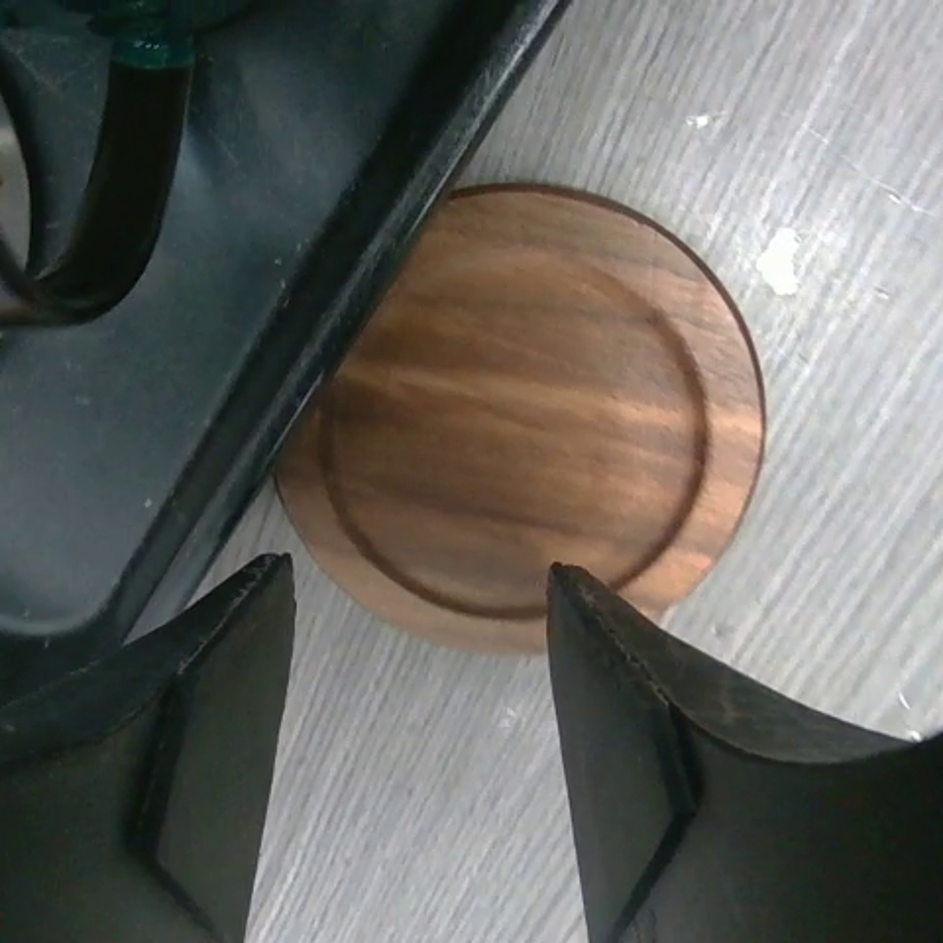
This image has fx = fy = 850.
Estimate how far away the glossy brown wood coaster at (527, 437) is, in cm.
16.4
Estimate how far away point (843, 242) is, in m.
0.141
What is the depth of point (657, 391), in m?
0.151
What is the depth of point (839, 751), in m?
0.067
